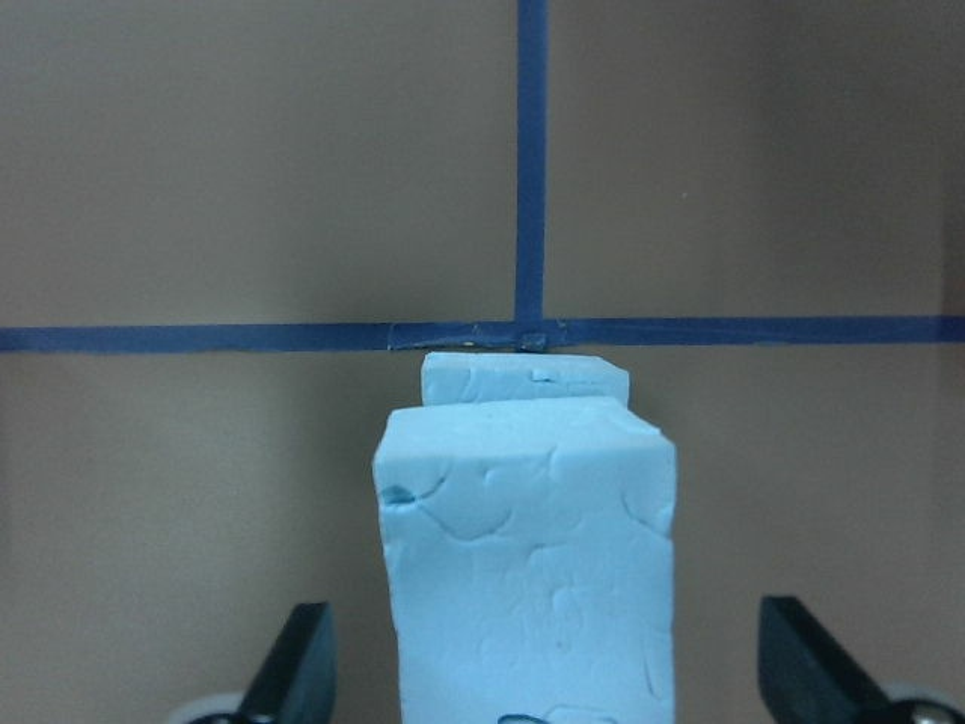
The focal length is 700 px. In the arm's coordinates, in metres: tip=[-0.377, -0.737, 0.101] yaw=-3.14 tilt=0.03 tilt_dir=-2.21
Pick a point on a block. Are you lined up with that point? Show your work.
Block: at (528, 509)
Going straight down, the gripper lands at: (537, 600)
Offset right in the picture ≈ -0.002 m
Offset up in the picture ≈ 0.023 m
Picture right, in the arm's axes = (cos(yaw), sin(yaw)) = (cos(-3.14), sin(-3.14)) = (-1.000, -0.002)
Picture up, in the arm's axes = (-sin(yaw), cos(yaw)) = (0.002, -1.000)
Move = offset right × picture right + offset up × picture up = -0.002 × (-1.000, -0.002) + 0.023 × (0.002, -1.000) = (0.002, -0.023) m
Target = tip + move = (-0.377, -0.737) + (0.002, -0.023) = (-0.375, -0.760) m
Distance to move = √(0.002² + (-0.023)²) = 0.023 m
Lined up (within 0.02 m)? 0.023 ≥ 0.02, so no
